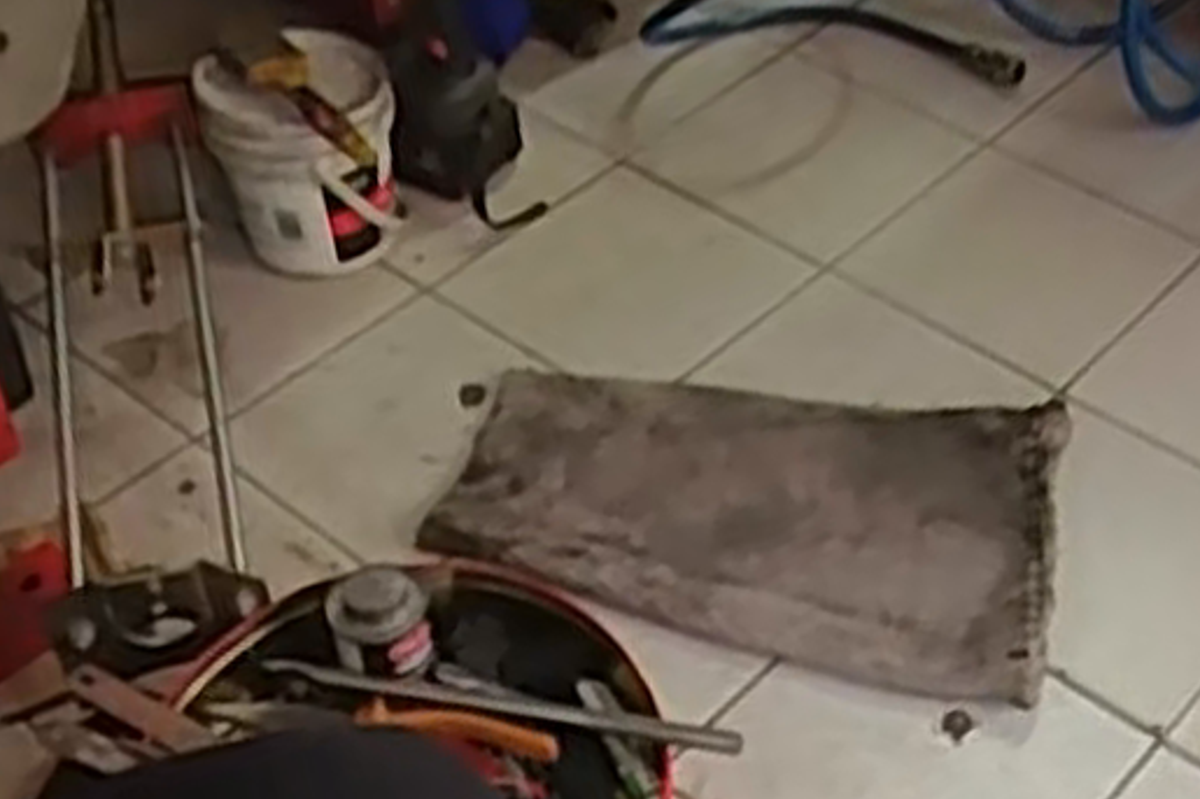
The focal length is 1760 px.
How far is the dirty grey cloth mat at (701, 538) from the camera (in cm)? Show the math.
Edges: (431, 510), (1058, 555)
Actual size ≈ 38.0 cm
Apparent size = sqrt((1058 - 431)^2 + (555 - 510)^2) = 629 px
Depth = focal length * actual size / apparent size = 1760 * 38.0 / 629 = 106.3 cm
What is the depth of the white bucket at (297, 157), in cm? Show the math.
Edges: (297, 27), (297, 276)
Actual size ≈ 16.8 cm
Apparent size = 276 - 27 = 249 px
Depth = focal length * actual size / apparent size = 1760 * 16.8 / 249 = 118.7 cm
